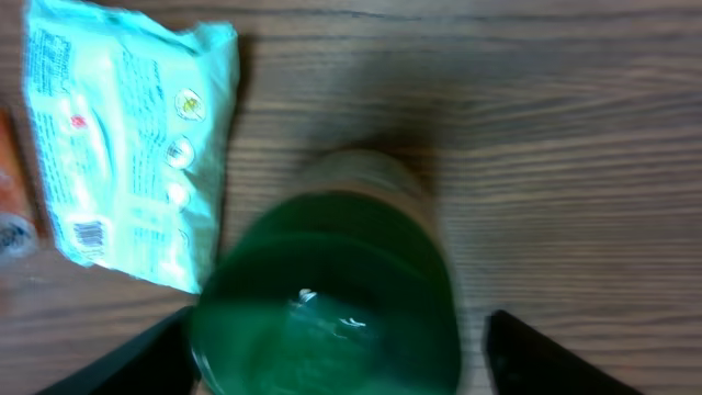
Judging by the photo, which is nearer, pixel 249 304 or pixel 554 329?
pixel 249 304

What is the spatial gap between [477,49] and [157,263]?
0.162 meters

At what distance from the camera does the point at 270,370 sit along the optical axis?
0.079m

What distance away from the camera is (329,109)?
14.6cm

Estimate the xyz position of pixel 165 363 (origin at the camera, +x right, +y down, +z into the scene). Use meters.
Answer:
(-0.039, 0.036, 0.076)

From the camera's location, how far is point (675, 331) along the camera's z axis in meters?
0.156

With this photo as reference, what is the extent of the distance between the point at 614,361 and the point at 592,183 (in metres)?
0.090

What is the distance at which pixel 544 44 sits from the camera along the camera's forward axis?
12.8 cm

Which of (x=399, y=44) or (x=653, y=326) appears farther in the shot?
(x=653, y=326)

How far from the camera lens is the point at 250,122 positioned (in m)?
0.152

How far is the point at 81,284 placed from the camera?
0.194m

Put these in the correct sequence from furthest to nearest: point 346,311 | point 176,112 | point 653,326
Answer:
point 653,326 → point 176,112 → point 346,311

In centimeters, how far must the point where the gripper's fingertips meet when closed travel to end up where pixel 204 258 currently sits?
9.2

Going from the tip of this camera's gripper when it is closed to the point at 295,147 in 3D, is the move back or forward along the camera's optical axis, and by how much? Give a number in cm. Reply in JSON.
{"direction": "forward", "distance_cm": 5.8}

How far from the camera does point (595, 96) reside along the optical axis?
5.14 inches

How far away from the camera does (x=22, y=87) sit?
161mm

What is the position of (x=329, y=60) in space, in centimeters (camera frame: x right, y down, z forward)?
(-0.7, -5.3, 13.9)

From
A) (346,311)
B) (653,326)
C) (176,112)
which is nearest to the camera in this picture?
(346,311)

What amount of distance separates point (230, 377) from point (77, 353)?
19.7cm

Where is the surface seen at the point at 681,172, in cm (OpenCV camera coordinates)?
(12.8, -0.9, 13.5)

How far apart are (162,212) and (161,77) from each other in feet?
0.185

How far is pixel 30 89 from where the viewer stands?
0.129 meters

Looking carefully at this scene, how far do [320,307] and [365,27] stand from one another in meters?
0.106

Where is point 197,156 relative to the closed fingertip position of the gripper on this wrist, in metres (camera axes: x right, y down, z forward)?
(-0.056, -0.050, 0.039)

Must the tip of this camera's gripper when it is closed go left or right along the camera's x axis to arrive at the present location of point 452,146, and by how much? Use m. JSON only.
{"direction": "right", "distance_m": 0.042}

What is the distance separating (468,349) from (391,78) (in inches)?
5.24

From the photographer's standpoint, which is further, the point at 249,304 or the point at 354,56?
the point at 354,56
